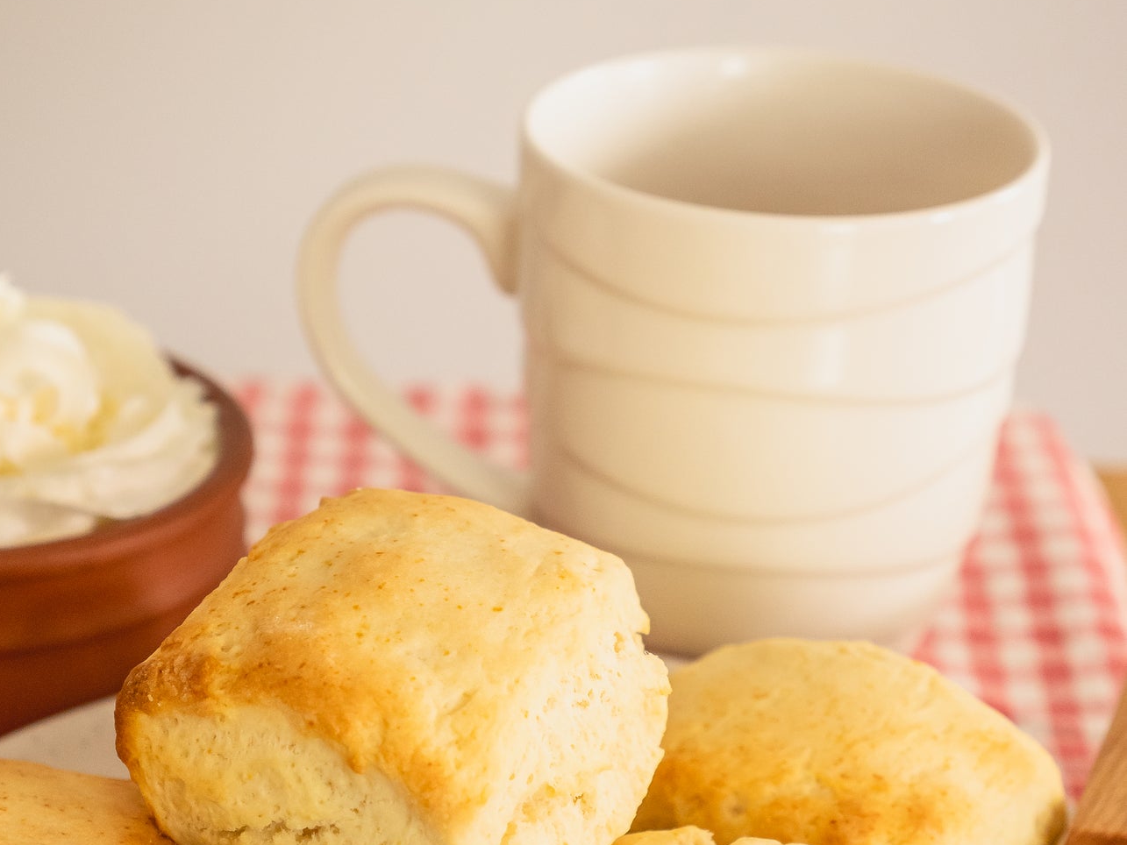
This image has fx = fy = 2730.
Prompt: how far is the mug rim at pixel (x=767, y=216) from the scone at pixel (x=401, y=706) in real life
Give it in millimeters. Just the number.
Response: 142

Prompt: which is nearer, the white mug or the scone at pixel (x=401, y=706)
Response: scone

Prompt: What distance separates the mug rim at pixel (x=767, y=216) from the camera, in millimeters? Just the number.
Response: 454

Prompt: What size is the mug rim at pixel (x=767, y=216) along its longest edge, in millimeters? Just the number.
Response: 92

